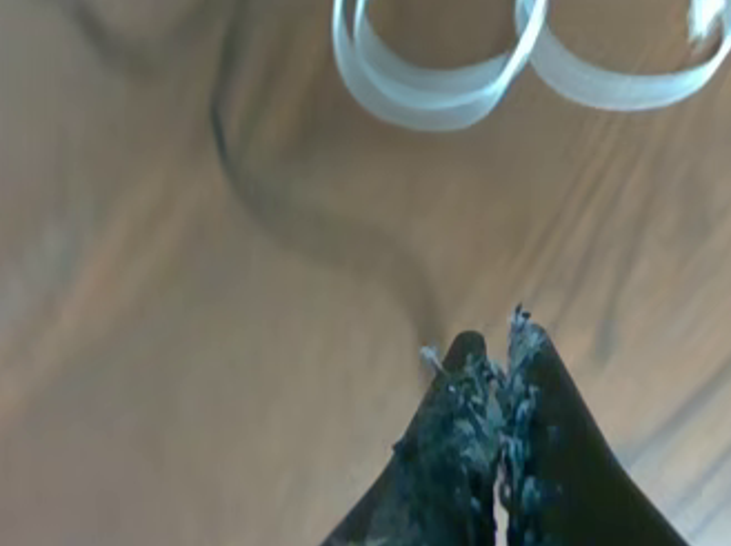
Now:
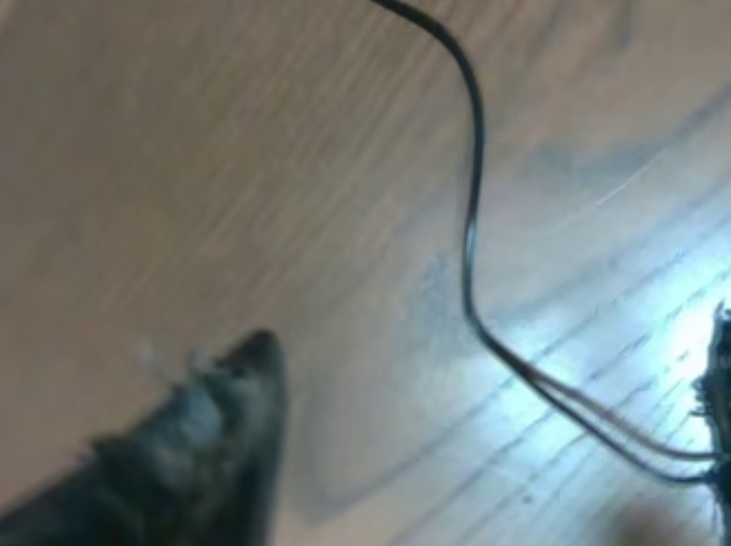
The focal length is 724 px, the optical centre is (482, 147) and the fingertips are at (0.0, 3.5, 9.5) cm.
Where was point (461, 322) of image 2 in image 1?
out of view
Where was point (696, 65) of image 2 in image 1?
[667, 375]
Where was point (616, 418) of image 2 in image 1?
out of view
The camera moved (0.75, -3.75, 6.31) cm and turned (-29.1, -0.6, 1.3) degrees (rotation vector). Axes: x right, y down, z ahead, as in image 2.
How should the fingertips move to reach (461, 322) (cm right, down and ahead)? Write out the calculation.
In image 1: out of view, so can't triangulate
Estimated depth ~ 27.4 cm
Right of the camera = (x - centre x) * depth / focal length = (461 - 482) * 27.4 / 724 = -0.8 cm
Down from the camera = (y - centre y) * depth / focal length = (322 - 147) * 27.4 / 724 = 6.6 cm
Offset = (right, down, depth) - fingertips = (-0.8, 6.6, 27.4) - (0.0, 3.5, 9.5) = (-0.8, 3.1, 17.9) cm
If I closed now, would that point be between the fingertips? no
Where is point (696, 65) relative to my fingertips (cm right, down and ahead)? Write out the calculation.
In image 1: (667, 375)
Lens distortion: small
With the camera's turn undone = (667, 375) rotated by (29.1, 0.6, -1.3) degrees = (671, -6)
Parallax in y = -6 - 65 = -71 px
Pixels from centre = -6 - 147 = -153 px
Depth = (focal length * move down - pixels from centre * move ahead) / parallax = (724 * (-3.75) - (-153) * 6.31) / (-71) = (-2715 - (-965.43)) / (-71) = -1749.57 / (-71) = 24.6 cm
Right of the camera = (x - centre x) * depth / focal length = (696 - 482) * 24.6 / 724 = 7.3 cm
Down from the camera = (y - centre y) * depth / focal length = (65 - 147) * 24.6 / 724 = -2.8 cm
Offset = (right, down, depth) - fingertips = (7.3, -2.8, 24.6) - (0.0, 3.5, 9.5) = (7.3, -6.3, 15.1) cm
If I closed now, would that point be between the fingertips? no
